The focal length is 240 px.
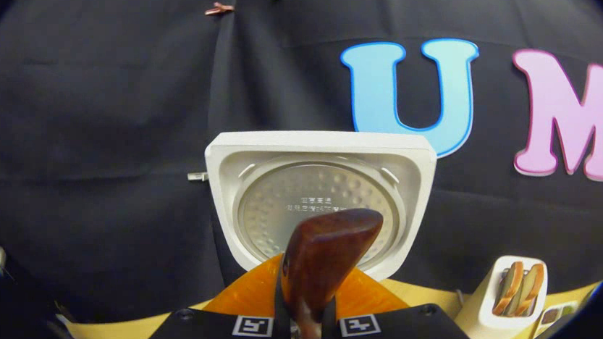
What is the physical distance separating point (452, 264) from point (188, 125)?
100.8 cm

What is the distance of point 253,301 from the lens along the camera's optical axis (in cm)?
8.3

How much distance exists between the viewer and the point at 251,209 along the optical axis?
0.875ft

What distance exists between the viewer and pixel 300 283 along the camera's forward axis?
7.8 centimetres

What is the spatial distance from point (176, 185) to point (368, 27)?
35.24 inches

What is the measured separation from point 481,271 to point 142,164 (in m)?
1.140

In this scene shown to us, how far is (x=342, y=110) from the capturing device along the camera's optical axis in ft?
1.836

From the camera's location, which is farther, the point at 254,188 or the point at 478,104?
the point at 478,104

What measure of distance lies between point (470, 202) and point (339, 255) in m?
0.502

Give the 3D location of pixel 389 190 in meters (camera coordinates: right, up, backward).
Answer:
(0.091, -0.025, -0.228)

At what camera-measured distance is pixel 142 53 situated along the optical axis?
24.03 inches

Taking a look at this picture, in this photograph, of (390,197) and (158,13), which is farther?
(158,13)

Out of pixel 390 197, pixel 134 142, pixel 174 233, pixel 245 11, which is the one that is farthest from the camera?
pixel 174 233

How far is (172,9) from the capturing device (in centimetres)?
60.9

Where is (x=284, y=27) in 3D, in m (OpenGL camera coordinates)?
(-0.049, 0.455, -0.545)

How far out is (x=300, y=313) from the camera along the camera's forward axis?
8.0 centimetres

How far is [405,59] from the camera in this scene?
44.5 cm
